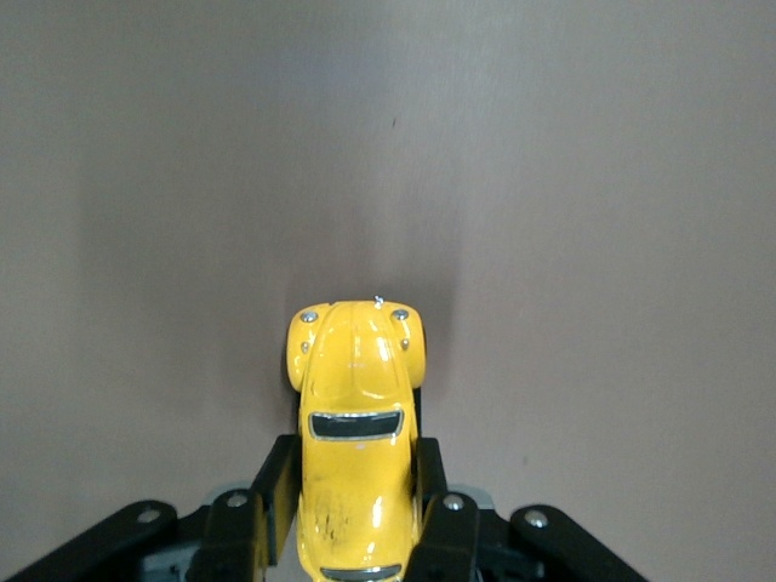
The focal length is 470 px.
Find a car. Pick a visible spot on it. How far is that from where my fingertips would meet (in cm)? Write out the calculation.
Where the fingertips would meet: at (360, 463), depth ≈ 16.4 cm
Car: at (354, 437), depth ≈ 14.0 cm
Ahead = object depth − fingertip depth = 14.0 − 16.4 = -2.4 cm
Right of the fingertips ≈ 0.0 cm
Down from the fingertips ≈ -1.7 cm
Total distance = √(ahead² + right² + down²) = √((-2.4)² + 0.0² + (-1.7)²) = 2.9 cm
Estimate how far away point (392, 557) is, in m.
0.142
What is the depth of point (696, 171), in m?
0.184
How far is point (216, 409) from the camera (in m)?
0.170
